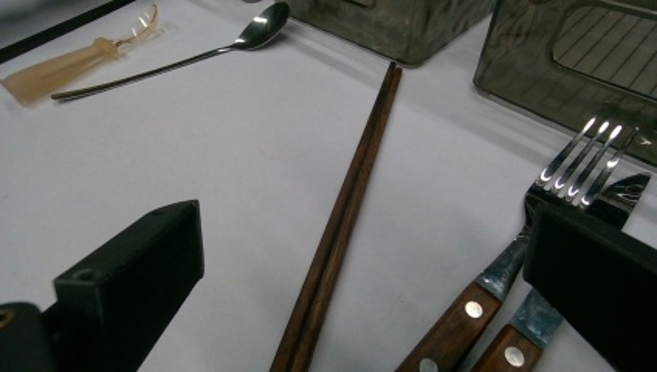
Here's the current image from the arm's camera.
Compute the depth of the brown chopsticks near (341, 225) in camera coordinates. Report lengths in cm. No need to be exact. Answer in a sentence. The camera is 15 cm from the brown chopsticks near (341, 225).
Compute the depth of point (109, 182) in camera coordinates. Report lengths in cm. No need to be exact. Answer in a sentence. The camera is 19 cm from point (109, 182).
Compute the depth of point (414, 113) in camera coordinates. Report lengths in cm. No need to be exact. Answer in a sentence. The camera is 20 cm from point (414, 113).
Compute the depth of point (95, 33) in camera coordinates. Report lengths in cm. No need to be exact. Answer in a sentence. The camera is 30 cm from point (95, 33).
Compute the depth of point (261, 256) in camera coordinates. Report lengths in cm. No need to be exact. Answer in a sentence. The camera is 15 cm from point (261, 256).
Compute the depth of point (228, 313) in camera coordinates. Report lengths in cm. No need to be exact. Answer in a sentence. The camera is 14 cm from point (228, 313).
What's the depth to point (44, 259) in cm? No need to be exact. Answer in a sentence. I'd estimate 16 cm.
